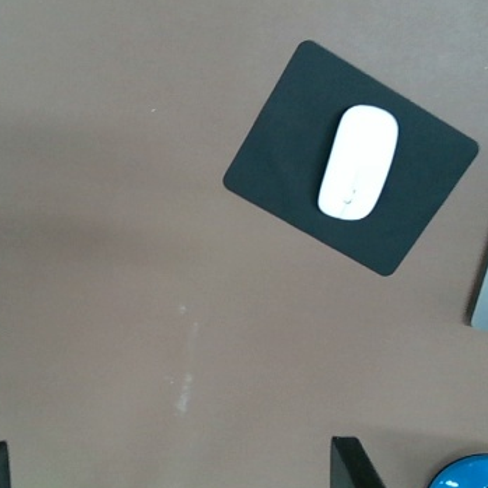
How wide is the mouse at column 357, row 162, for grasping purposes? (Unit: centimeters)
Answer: The mouse at column 357, row 162: about 6.0 centimeters.
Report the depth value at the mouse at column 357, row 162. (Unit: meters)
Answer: Roughly 0.529 meters.
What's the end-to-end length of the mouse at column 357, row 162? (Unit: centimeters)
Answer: 11.4 centimeters or so.
